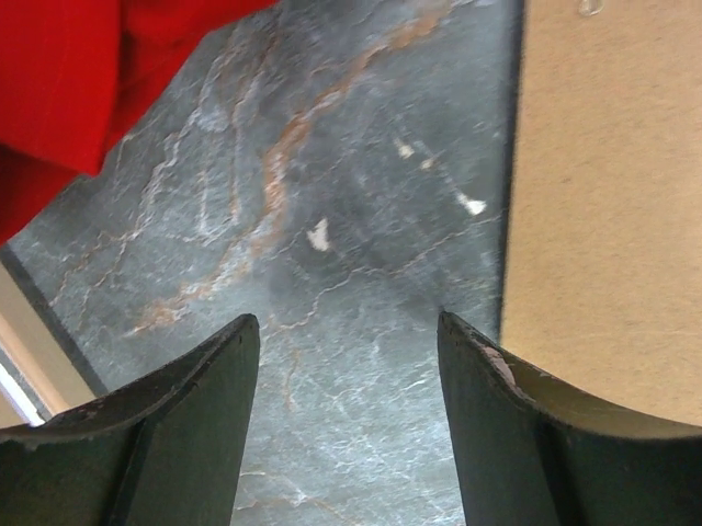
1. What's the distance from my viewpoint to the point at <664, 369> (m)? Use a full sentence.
The camera is separated from the point at <664, 369> by 0.14 meters.
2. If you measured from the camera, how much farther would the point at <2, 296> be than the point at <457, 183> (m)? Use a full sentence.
How much farther the point at <2, 296> is than the point at <457, 183> from the camera: 0.05 meters.
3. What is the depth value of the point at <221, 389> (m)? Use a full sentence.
The estimated depth of the point at <221, 389> from the camera is 0.11 meters.
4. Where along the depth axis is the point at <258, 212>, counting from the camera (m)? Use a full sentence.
The distance from the camera to the point at <258, 212> is 0.15 meters.
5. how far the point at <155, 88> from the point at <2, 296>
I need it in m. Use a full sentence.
The point at <155, 88> and the point at <2, 296> sit about 0.11 meters from each other.
